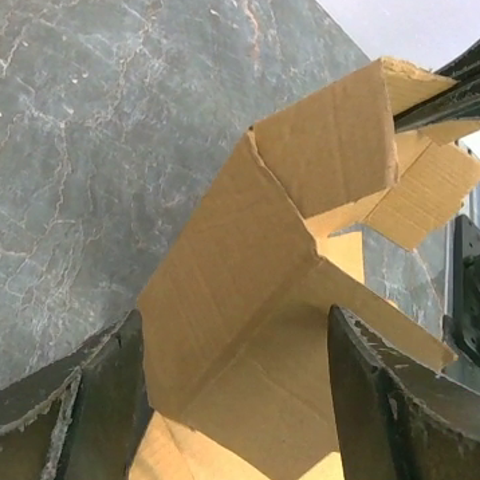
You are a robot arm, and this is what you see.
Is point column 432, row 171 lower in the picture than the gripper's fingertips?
no
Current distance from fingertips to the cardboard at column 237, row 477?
roughly 126 mm
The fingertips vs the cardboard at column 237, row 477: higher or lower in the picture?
higher
